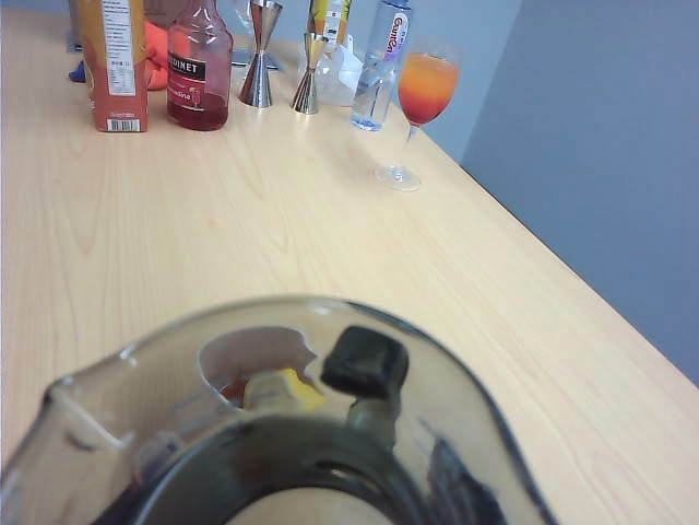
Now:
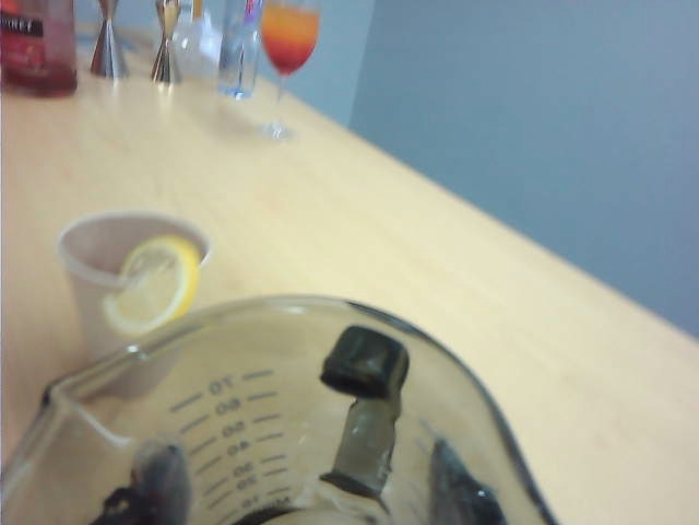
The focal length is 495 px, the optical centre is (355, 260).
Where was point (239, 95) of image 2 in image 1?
[370, 128]
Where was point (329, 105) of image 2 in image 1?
[458, 110]
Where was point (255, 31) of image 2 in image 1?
[393, 69]
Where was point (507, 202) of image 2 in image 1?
[638, 242]
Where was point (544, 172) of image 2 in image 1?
[687, 216]
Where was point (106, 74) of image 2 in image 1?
[252, 104]
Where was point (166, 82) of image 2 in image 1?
[304, 113]
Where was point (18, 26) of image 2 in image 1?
[185, 67]
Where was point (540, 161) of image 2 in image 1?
[684, 204]
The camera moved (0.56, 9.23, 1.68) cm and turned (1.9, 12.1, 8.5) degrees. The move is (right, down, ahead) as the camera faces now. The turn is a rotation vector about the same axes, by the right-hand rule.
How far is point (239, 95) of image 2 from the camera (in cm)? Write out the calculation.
In image 1: (370, 128)
Lens distortion: small
Corrected for the turn = (370, 128) rotated by (-1.9, -12.1, -8.5) degrees = (246, 150)
Shift in y = 150 − 95 = 55 px
Pixels from centre = 150 − 260 = -110 px
Depth = (focal length × move down − pixels from centre × move ahead) / shift = (495 × 9.23 − (-110) × 1.68) / 55 = (4568.85 − (-184.8)) / 55 = 4753.65 / 55 = 86.4 cm
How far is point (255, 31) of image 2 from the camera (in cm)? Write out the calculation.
In image 1: (393, 69)
Lens distortion: small
Corrected for the turn = (393, 69) rotated by (-1.9, -12.1, -8.5) degrees = (261, 90)
Shift in y = 90 − 31 = 59 px
Pixels from centre = 90 − 260 = -170 px
Depth = (focal length × move down − pixels from centre × move ahead) / shift = (495 × 9.23 − (-170) × 1.68) / 59 = (4568.85 − (-285.6)) / 59 = 4854.45 / 59 = 82.3 cm
